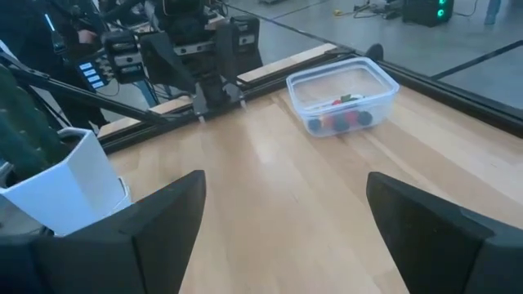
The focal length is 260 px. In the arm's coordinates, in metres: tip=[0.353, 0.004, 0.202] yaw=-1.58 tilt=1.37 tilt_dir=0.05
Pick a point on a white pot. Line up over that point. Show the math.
White pot: pixel (53, 175)
Going straight down, the gripper lands: below the picture
Error right in the picture: about -0.308 m
Error up in the picture: about 0.181 m
Picture right, in the arm's axes = (cos(yaw), sin(yaw)) = (cos(-1.58), sin(-1.58)) = (-0.009, -1.000)
Picture up, in the arm's axes = (-sin(yaw), cos(yaw)) = (1.000, -0.009)
Move = error right * picture right + error up * picture up = -0.308 * (-0.009, -1.000) + 0.181 * (1.000, -0.009) = (0.184, 0.306) m
Goal = tip + move = (0.353, 0.004) + (0.184, 0.306) = (0.537, 0.310) m
Distance to move = sqrt(0.184^2 + 0.306^2) = 0.357 m
Lined up before the move (within 0.02 m)? 0.357 >= 0.02, so no
